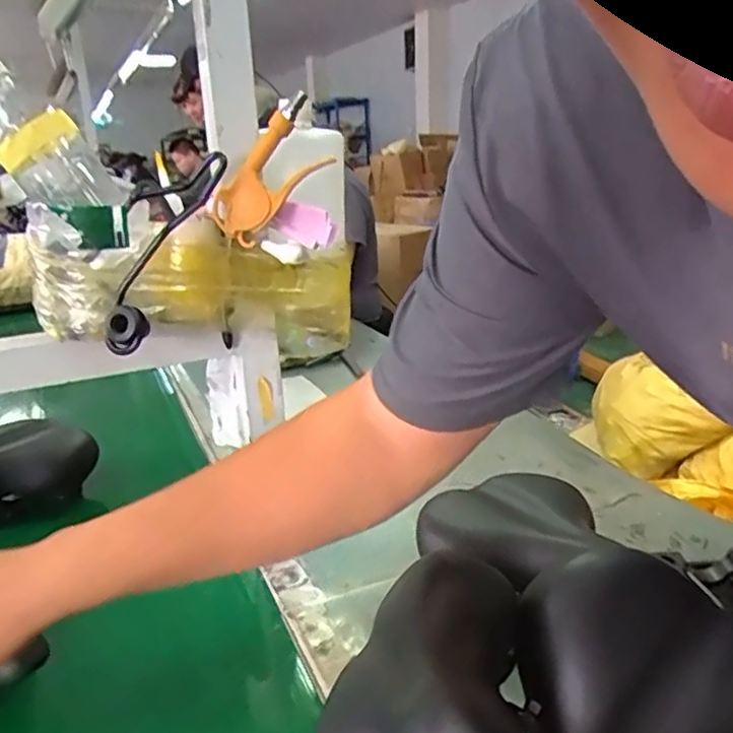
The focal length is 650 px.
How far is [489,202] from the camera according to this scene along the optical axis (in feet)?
1.043

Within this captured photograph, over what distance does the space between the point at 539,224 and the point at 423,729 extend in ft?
0.834

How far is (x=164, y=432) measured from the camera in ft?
3.530

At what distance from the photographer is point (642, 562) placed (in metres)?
0.463

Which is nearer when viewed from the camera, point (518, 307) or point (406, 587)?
point (518, 307)

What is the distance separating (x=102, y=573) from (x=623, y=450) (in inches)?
53.84

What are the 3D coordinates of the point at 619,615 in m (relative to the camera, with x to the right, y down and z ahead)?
(0.174, 0.171, 0.442)

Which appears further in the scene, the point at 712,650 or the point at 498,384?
the point at 712,650

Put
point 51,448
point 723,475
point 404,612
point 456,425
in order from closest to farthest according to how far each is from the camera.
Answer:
point 456,425 → point 404,612 → point 51,448 → point 723,475

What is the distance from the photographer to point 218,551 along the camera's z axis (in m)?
0.417

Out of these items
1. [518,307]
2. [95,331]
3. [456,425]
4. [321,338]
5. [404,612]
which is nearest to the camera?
[518,307]

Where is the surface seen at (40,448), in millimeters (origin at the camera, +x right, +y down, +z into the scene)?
(-445, 112, 881)

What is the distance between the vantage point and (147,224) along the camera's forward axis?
560 mm

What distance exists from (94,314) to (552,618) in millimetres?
423

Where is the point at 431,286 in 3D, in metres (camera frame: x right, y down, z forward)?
(0.040, -0.048, 0.392)

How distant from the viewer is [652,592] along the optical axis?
0.450m

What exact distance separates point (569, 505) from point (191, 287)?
0.438 meters

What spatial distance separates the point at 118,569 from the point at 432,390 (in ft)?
0.727

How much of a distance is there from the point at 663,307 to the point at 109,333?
42.3cm

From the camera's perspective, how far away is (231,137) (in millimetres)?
569

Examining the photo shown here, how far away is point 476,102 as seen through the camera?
313mm

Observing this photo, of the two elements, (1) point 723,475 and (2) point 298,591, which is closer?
(2) point 298,591

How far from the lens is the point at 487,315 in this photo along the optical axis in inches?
14.42
